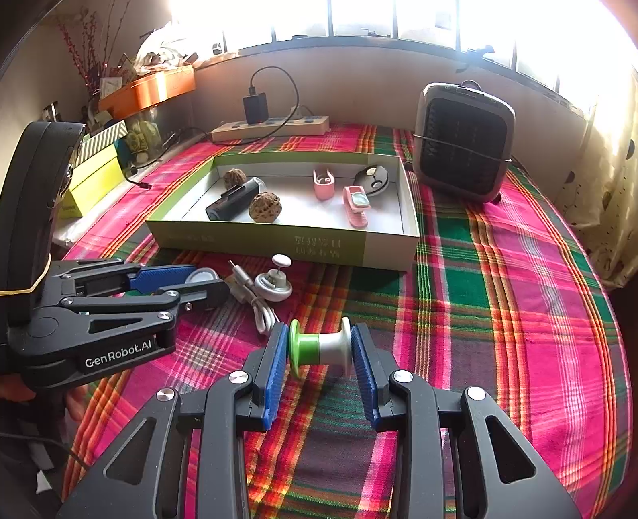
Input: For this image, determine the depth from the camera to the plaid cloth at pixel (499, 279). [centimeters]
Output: The camera is 17.1 cm from the plaid cloth at pixel (499, 279).
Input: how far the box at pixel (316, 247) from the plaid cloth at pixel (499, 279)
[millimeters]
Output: Roughly 159 mm.
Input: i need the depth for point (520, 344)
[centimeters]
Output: Its depth is about 12.8 cm.
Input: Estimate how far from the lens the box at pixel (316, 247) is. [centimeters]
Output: That's 18.1 cm.
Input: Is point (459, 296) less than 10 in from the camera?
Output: Yes.
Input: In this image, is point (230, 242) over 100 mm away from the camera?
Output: Yes.
